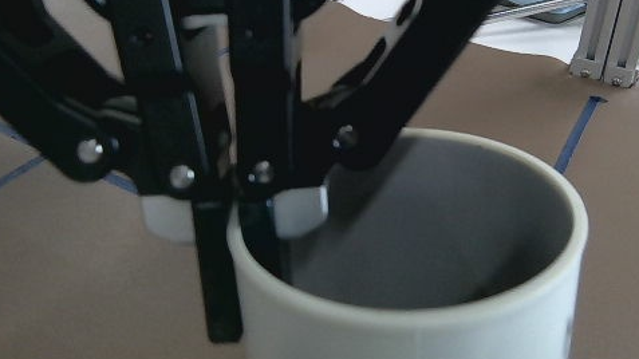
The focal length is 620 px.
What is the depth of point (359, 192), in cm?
15.3
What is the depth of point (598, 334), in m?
0.398
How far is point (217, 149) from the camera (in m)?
0.125
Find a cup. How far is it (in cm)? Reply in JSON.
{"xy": [419, 318], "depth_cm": 9.8}
